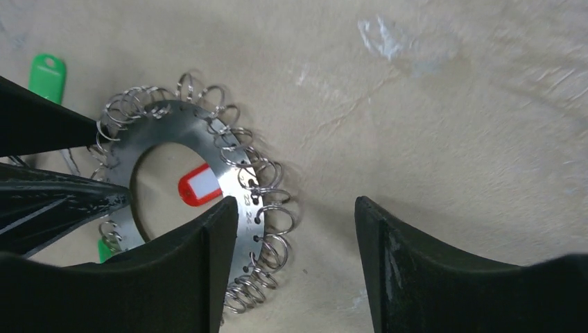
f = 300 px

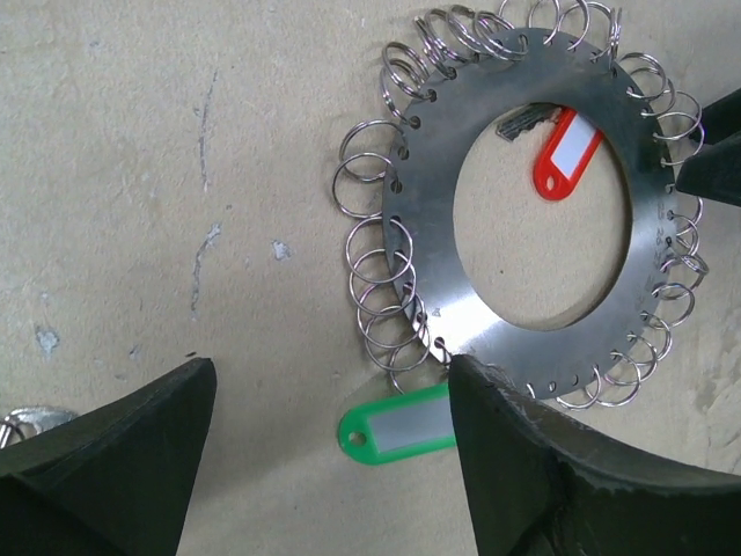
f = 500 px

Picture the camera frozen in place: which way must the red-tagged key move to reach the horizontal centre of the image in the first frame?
Right

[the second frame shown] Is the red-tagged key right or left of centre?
Right

